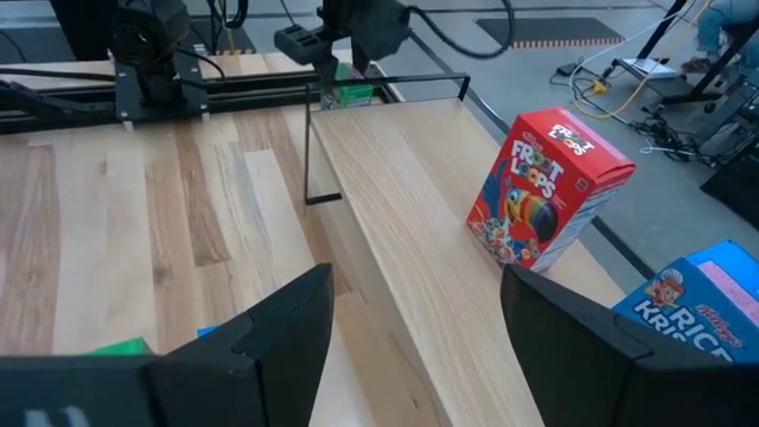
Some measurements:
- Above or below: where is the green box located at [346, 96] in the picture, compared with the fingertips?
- above
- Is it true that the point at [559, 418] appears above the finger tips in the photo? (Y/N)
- N
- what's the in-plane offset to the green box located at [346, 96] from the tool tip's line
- 0.061 m left, 0.025 m up
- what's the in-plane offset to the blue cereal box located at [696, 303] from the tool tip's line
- 0.149 m right, 0.054 m down
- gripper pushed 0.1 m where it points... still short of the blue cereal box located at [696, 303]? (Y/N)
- N
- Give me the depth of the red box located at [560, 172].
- around 0.245 m
